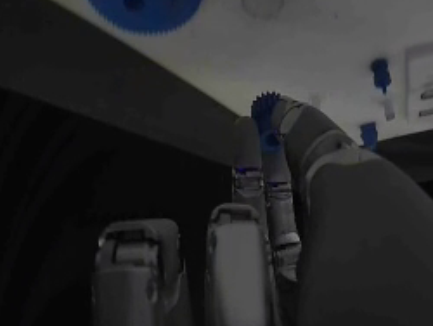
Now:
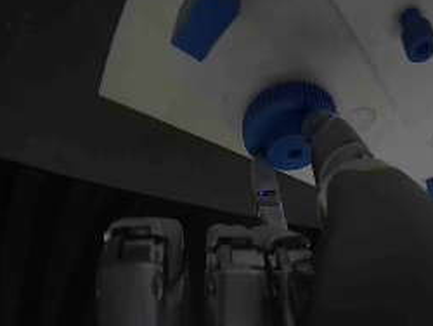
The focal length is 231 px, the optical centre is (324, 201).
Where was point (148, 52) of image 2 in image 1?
out of view
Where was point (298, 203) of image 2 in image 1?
[209, 129]
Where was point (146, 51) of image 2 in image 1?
out of view
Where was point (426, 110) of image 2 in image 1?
out of view
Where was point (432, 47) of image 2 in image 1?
out of view
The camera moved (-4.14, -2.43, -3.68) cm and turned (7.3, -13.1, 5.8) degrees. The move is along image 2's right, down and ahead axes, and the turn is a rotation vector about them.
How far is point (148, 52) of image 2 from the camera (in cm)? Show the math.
Match in image 1: out of view, so can't triangulate
Estimated depth ~ 8.1 cm
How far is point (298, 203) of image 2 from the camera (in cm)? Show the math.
Match in image 1: (209, 129)
Lens distortion: too large to triangulate
Estimated depth ~ 29.7 cm
